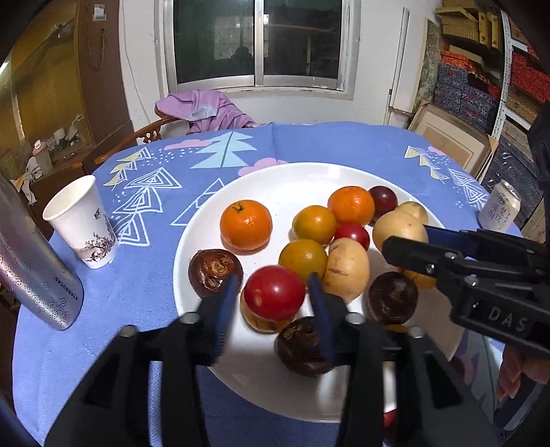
### What's the range from the camera to the white plate located at <296, 179> (m)? Round it. Answer in a sentence.
The distance between the camera and the white plate located at <296, 179> comes out to 0.24m.

### What's the range from the camera to the point at <286, 69> (m)? Round it. Answer in a sentence.
The distance between the camera and the point at <286, 69> comes out to 1.05m.

### What's the range from the camera to the point at <118, 187> (m)? Round it. Answer in a sentence.
The distance between the camera and the point at <118, 187> comes out to 0.28m.

### What's the range from the camera to the point at <397, 304> (m)? Round it. Answer in a sentence.
The distance between the camera and the point at <397, 304> comes out to 0.12m.

### What's the range from the camera to the point at <281, 135> (m)? Round it. Answer in a sentence.
The distance between the camera and the point at <281, 135> comes out to 0.38m.

### What's the range from the camera to the point at <381, 282> (m)? Round it. Answer in a sentence.
The distance between the camera and the point at <381, 282> comes out to 0.14m.

